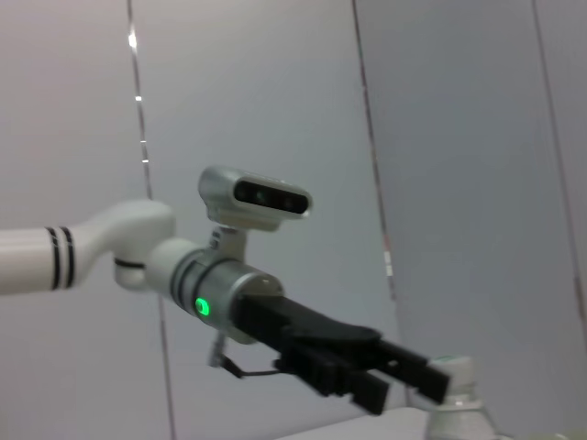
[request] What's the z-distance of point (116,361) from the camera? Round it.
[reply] It's roughly 33 in from the lens.
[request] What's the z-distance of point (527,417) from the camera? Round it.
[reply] It's roughly 28 in from the lens.
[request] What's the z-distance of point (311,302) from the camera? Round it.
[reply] It's roughly 37 in from the lens.
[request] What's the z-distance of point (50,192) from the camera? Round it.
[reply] It's roughly 32 in from the lens.
